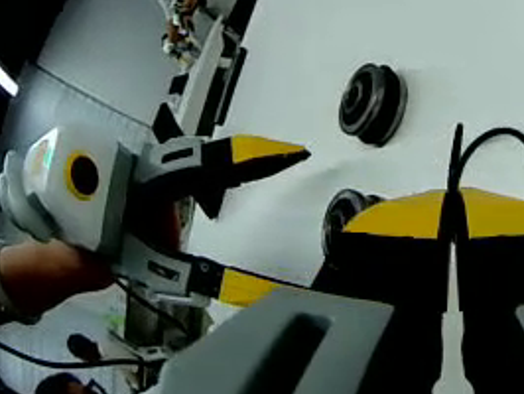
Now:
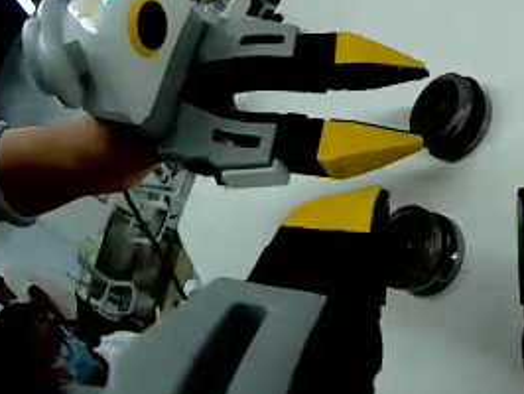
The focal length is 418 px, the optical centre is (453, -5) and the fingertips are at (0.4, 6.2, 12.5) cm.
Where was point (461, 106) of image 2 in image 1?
[375, 92]
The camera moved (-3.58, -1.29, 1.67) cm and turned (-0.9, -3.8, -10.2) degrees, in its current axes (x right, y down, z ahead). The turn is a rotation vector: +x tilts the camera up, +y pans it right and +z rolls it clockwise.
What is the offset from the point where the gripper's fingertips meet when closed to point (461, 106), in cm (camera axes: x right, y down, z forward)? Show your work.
Same point in image 1: (375, 92)
Lens distortion: small
With the camera's turn undone = (375, 92) rotated by (0.9, 3.8, 10.2) degrees = (388, 71)
Parallax in x = 388 - 461 = -73 px
Pixels from centre = 388 - 453 = -65 px
Depth = (focal length · move right - pixels from centre · move ahead) / parallax = (418 · (-3.58) - (-65) · 1.67) / (-73) = (-1496.44 - (-108.55)) / (-73) = -1387.89 / (-73) = 19.0 cm
Right of the camera ≈ 0.4 cm
Down from the camera ≈ 5.2 cm
Offset = (right, down, depth) - fingertips = (0.4, 5.2, 19.0) - (0.4, 6.2, 12.5) = (0.0, -1.0, 6.5) cm
Would closing now pinch that exact spot? no
